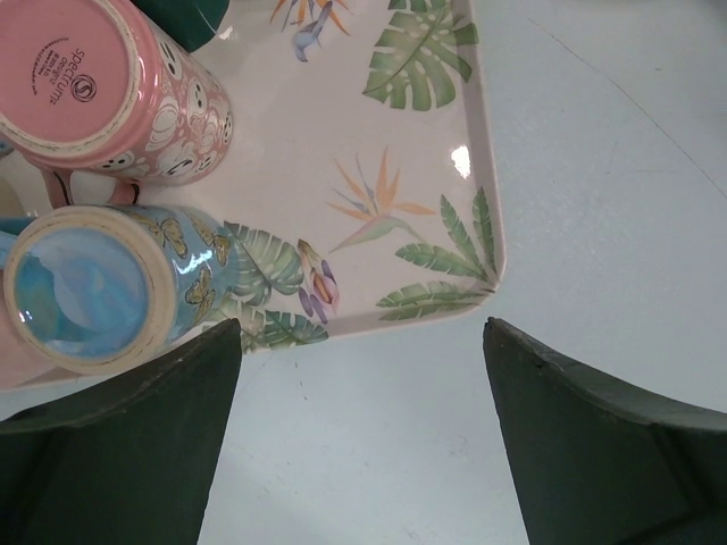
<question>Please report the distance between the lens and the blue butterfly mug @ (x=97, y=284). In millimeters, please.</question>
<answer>207</answer>
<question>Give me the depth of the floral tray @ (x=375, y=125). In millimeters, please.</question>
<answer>313</answer>
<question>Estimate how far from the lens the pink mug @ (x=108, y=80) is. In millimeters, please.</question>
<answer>195</answer>
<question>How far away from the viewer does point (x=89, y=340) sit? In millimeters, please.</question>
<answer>211</answer>
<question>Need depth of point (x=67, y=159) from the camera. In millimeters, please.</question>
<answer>199</answer>
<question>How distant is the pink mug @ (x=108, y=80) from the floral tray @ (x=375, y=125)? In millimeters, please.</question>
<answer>169</answer>
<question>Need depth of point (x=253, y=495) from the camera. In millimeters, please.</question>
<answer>350</answer>
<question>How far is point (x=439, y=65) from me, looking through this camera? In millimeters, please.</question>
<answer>309</answer>
